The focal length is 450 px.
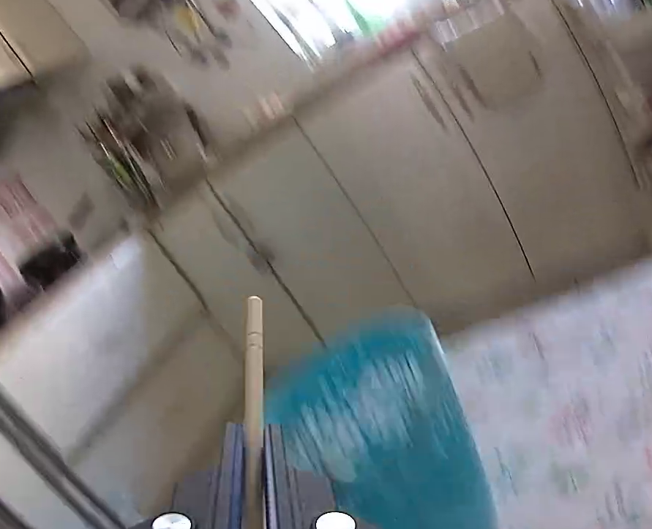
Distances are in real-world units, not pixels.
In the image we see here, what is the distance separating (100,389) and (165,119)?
1.207 m

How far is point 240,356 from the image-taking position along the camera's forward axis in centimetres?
170.9

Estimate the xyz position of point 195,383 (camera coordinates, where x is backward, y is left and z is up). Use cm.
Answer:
(-149.5, 45.8, -41.8)

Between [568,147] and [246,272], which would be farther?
[246,272]

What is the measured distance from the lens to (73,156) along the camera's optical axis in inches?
77.68

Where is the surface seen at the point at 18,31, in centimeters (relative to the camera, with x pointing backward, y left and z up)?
(-149.1, 130.9, 113.6)

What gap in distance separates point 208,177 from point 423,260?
27.08 inches

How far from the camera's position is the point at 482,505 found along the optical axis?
25.0cm

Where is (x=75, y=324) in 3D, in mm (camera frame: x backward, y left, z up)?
(-1165, 732, -161)

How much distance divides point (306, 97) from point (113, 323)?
88.6cm

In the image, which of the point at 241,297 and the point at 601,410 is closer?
the point at 601,410

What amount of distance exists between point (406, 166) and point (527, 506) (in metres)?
0.962

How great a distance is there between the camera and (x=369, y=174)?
117.5 cm

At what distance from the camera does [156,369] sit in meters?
1.381

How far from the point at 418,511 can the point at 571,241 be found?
1026 millimetres

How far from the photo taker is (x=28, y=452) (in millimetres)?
560

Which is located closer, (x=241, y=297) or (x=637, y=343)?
(x=637, y=343)

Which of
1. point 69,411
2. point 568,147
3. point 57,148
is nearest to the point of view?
point 568,147

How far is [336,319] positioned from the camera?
4.818 ft

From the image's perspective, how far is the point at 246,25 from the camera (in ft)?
5.171

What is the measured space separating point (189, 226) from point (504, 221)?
0.983 meters

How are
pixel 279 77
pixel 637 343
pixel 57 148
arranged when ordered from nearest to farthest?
pixel 637 343
pixel 279 77
pixel 57 148

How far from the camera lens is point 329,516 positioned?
0.258ft
